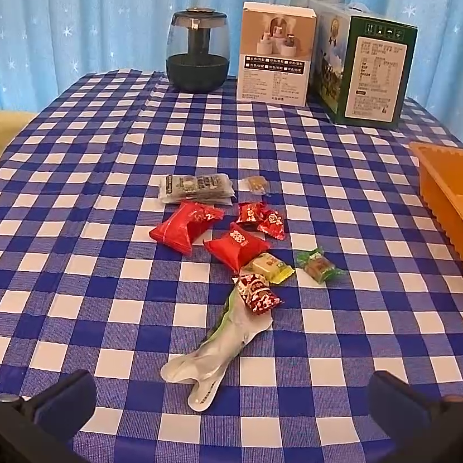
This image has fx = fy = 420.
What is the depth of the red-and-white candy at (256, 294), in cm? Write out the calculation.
True size ≈ 4.2 cm
Opposite edges: (242, 274), (269, 311)
Size in pixels = sqrt((269 - 242)^2 + (311 - 274)^2) = 46 px
Distance from the camera = focal length * true size / size in pixels = 420 * 4.2 / 46 = 38.3 cm
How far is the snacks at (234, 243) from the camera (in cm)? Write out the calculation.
True size ≈ 3.7 cm
Opposite edges: (225, 232), (251, 262)
Size in pixels = sqrt((251 - 225)^2 + (262 - 232)^2) = 40 px
Distance from the camera = focal length * true size / size in pixels = 420 * 3.7 / 40 = 38.9 cm
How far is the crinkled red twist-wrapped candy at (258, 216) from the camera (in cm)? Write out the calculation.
True size ≈ 5.1 cm
Opposite edges: (239, 209), (283, 226)
Size in pixels = sqrt((283 - 239)^2 + (226 - 209)^2) = 47 px
Distance from the camera = focal length * true size / size in pixels = 420 * 5.1 / 47 = 45.6 cm
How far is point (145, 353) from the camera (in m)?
0.322
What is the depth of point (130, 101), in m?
0.709
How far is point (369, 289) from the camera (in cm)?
39.1
